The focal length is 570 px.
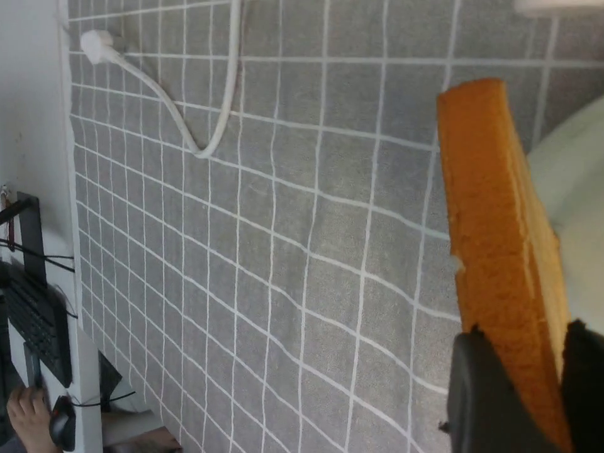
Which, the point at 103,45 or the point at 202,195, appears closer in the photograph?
the point at 202,195

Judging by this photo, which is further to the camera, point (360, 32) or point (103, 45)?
point (103, 45)

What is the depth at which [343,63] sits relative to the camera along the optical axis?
1.086 feet

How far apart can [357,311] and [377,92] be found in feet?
0.42

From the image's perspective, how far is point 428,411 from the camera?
30.2cm

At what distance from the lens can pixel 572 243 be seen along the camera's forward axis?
0.737ft

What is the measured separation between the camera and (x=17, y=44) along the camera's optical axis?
105.8 centimetres

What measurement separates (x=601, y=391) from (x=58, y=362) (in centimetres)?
96.1

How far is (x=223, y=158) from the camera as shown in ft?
1.50

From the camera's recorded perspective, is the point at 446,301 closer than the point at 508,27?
No

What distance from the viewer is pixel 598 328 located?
8.74 inches

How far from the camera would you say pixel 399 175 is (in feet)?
0.99

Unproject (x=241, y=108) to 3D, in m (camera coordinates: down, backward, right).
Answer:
(-0.088, -0.428, -0.045)

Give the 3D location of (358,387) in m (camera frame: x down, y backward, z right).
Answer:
(0.099, -0.349, 0.035)

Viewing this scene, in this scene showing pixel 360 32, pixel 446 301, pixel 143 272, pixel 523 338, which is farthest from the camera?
pixel 143 272

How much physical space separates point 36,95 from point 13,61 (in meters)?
0.18

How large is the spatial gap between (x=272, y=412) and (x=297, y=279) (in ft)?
0.39

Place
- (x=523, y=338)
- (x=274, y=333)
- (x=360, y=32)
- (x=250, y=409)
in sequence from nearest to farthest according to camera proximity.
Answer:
(x=523, y=338)
(x=360, y=32)
(x=274, y=333)
(x=250, y=409)

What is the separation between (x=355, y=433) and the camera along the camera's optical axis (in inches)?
14.00

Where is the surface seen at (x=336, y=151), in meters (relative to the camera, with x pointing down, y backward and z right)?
(-0.045, -0.343, 0.021)

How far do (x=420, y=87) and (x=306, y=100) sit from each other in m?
0.10

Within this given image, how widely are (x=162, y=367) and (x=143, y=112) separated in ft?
0.88

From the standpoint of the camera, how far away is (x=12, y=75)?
1136 mm
